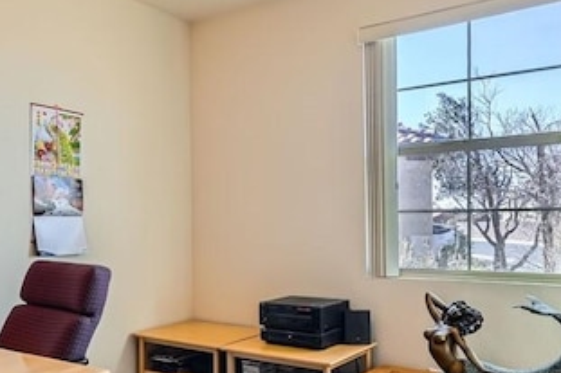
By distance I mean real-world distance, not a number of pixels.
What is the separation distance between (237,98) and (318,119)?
674 millimetres

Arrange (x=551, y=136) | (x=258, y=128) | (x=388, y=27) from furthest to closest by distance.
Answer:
(x=258, y=128), (x=388, y=27), (x=551, y=136)

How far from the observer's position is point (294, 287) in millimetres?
3320

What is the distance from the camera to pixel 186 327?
3.53 m

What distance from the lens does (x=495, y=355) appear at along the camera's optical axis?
2534 millimetres

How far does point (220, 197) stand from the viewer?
3.71 meters

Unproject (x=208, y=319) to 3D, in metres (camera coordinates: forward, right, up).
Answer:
(3.72, -0.49, -0.93)

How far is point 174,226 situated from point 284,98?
1.16 m

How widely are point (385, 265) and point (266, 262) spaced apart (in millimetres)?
837

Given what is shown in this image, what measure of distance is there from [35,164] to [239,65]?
1418 millimetres

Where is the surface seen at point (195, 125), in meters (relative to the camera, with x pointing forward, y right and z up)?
(3.88, -0.58, 0.42)

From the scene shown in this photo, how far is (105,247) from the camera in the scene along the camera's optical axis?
330 cm

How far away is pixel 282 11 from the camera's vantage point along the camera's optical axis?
11.4 ft

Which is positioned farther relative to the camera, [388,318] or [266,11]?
[266,11]

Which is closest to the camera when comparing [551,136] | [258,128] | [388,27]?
[551,136]

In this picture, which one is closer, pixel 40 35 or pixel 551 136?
pixel 551 136

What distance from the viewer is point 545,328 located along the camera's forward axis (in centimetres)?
243

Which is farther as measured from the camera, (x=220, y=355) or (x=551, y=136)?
(x=220, y=355)

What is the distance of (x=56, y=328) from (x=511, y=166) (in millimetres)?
2182

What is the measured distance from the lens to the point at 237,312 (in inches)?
142

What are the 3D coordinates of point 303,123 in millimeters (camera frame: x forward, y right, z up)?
(3329, 153, 379)

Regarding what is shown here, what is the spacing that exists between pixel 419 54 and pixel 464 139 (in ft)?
1.81

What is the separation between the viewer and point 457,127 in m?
2.83
